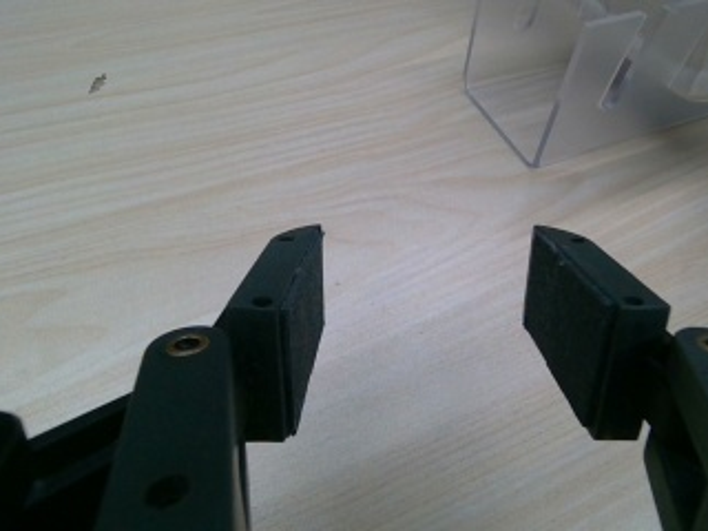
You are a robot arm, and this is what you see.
Point x=423, y=388 is how far from the camera?
[A] 3.3 centimeters
[B] 7.1 centimeters
[C] 15.1 centimeters
[D] 1.5 centimeters
[C]
Which is farther from the spot the photo was taken from, point x=133, y=102 or point x=428, y=394?
[A] point x=133, y=102
[B] point x=428, y=394
[A]
depth of point x=49, y=319
[A] 25.6 centimeters
[B] 11.3 centimeters
[C] 17.0 centimeters
[C]
